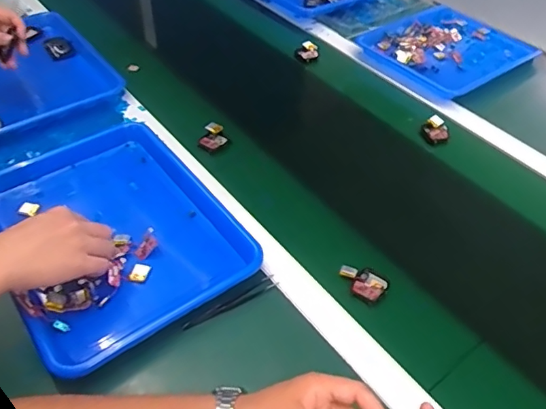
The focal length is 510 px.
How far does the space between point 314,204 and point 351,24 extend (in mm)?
510

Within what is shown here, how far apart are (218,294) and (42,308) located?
182 mm

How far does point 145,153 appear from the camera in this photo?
726 mm

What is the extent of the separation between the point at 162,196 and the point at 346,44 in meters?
0.517

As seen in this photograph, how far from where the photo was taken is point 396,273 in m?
0.599

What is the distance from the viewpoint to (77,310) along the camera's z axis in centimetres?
54.9

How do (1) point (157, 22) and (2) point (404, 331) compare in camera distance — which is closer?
(2) point (404, 331)

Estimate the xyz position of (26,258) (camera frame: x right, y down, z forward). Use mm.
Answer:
(-224, 49, 469)

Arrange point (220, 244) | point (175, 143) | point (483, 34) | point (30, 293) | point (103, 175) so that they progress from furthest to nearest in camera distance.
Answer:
point (483, 34), point (175, 143), point (103, 175), point (220, 244), point (30, 293)

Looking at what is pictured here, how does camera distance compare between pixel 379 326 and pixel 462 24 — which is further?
pixel 462 24

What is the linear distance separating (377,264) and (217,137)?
1.030ft

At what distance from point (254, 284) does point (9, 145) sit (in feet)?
1.385

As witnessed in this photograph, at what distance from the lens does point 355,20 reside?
1.026 meters

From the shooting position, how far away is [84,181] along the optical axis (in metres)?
0.689

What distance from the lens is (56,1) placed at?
123.8cm

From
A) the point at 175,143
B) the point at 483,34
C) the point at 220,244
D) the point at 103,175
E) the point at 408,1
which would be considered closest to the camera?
the point at 220,244

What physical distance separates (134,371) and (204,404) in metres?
0.136

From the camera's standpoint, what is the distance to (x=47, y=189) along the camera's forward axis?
68.8 centimetres

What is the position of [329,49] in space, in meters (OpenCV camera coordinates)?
(0.108, -0.296, 0.959)

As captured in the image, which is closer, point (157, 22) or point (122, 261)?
point (122, 261)

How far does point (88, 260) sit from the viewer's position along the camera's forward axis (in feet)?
1.693

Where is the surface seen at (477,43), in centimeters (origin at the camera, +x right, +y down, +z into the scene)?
(40.3, -31.7, 98.2)

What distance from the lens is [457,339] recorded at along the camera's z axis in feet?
1.796
